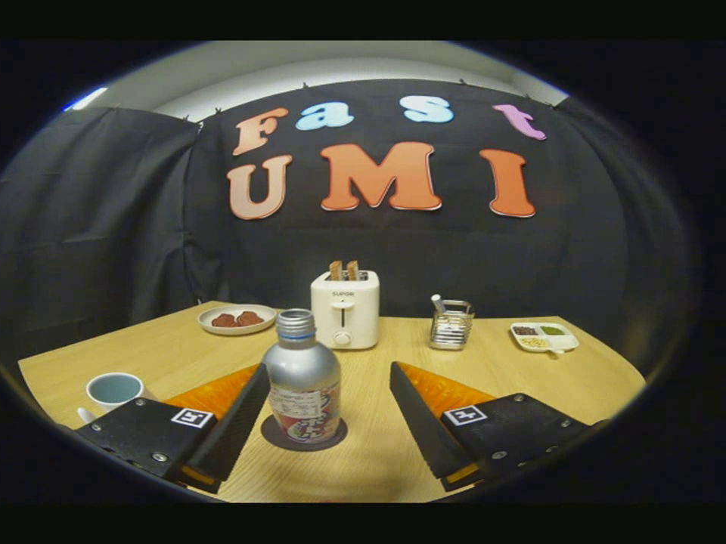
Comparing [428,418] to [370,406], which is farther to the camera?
[370,406]

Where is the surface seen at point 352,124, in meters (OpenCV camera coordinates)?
(-0.013, -0.596, 0.726)

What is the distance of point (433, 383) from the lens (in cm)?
11.5

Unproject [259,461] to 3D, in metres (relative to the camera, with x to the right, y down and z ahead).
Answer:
(-0.091, 0.215, 0.157)

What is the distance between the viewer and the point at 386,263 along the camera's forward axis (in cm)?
77.4

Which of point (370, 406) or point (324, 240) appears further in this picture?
point (324, 240)

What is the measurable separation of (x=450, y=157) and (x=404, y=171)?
16.4cm

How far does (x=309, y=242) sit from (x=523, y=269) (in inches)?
28.57

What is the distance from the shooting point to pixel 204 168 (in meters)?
0.834

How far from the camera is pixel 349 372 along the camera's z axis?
1.251ft

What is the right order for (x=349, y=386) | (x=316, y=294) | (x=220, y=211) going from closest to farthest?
1. (x=349, y=386)
2. (x=316, y=294)
3. (x=220, y=211)

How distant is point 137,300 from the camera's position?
0.614 meters

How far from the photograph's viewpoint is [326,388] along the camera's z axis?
0.171 metres

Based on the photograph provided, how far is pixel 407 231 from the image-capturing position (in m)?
0.745

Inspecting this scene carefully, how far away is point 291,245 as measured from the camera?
842 millimetres

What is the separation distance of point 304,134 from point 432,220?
57.7 cm

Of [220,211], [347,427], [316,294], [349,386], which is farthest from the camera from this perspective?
[220,211]

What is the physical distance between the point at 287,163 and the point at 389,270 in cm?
56.8

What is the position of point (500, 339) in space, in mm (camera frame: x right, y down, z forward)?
(316, 166, 478)

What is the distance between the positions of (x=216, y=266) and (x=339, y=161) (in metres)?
0.693

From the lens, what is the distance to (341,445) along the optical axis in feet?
0.662

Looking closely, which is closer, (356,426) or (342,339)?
(356,426)

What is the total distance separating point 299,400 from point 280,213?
2.619 feet
